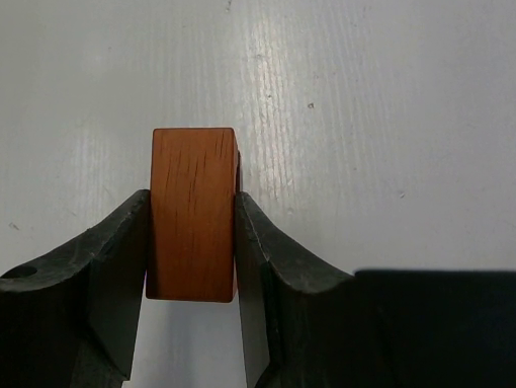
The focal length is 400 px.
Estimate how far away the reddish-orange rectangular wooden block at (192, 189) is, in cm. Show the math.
Physical span ≈ 6.0 cm
Edge pixels: (189, 300), (195, 129)
Apparent span = √((195 - 189)² + (300 - 129)²) = 171 px
Depth = focal length · physical span / apparent span = 400 · 6.0 / 171 = 14.0 cm
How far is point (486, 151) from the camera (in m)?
0.197
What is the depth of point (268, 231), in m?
0.102
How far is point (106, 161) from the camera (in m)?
0.225
